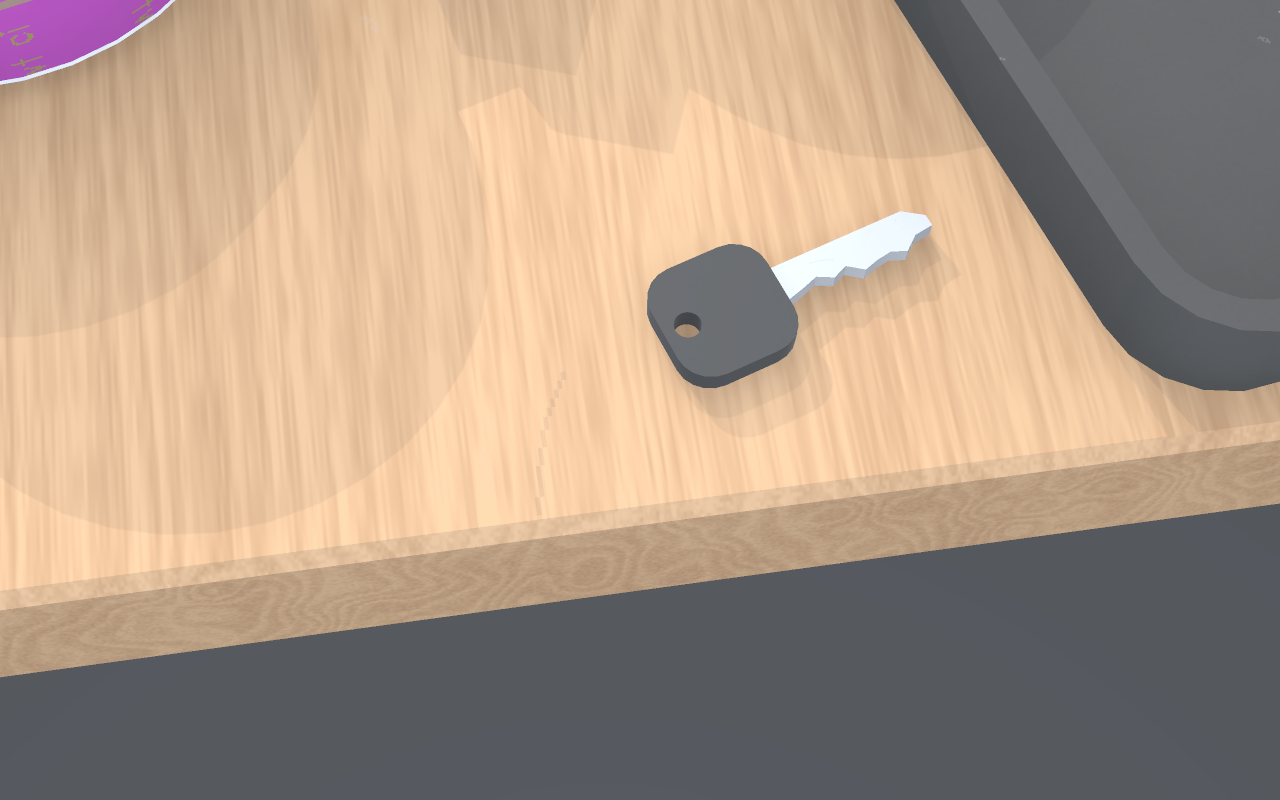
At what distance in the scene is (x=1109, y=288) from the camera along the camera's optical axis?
276 millimetres

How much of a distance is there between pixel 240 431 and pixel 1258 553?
36.90 inches

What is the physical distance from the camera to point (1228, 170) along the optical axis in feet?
0.953

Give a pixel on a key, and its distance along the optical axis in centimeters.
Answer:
[759, 298], 27.9 centimeters

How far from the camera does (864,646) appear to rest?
1.087 meters

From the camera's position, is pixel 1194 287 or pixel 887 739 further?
pixel 887 739

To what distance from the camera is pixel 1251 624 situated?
43.15 inches

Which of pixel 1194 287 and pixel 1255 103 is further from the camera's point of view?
pixel 1255 103

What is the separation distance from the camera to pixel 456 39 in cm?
30.2

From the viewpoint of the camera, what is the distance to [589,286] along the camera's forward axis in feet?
0.931

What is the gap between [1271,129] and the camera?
0.294 meters

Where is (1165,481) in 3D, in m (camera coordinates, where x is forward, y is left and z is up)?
(0.285, -0.076, -0.012)

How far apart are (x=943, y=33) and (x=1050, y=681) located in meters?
0.832

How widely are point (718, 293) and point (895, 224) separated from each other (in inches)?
1.12

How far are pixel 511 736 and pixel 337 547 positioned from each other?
0.812 meters

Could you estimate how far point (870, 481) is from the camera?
0.892 feet

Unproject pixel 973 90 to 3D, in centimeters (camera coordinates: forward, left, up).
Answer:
(29.2, -4.9, 4.6)

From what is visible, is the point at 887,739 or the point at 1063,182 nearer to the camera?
the point at 1063,182
